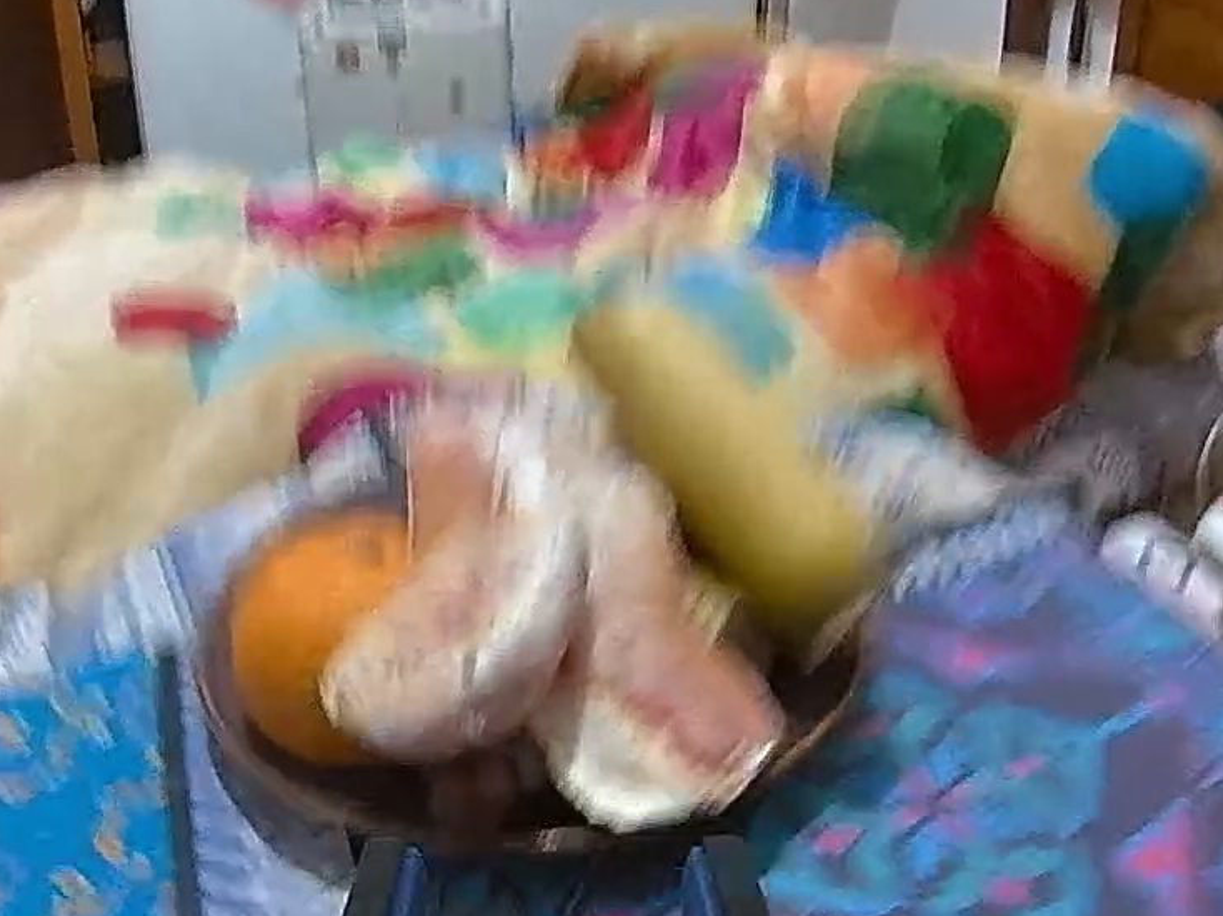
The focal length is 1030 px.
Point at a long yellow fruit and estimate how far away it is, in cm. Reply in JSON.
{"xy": [725, 455], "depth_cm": 25.0}
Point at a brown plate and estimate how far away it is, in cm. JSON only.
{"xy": [292, 775], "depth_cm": 24.3}
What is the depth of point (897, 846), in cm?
23.7
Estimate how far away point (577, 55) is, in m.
1.052
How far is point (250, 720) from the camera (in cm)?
25.9
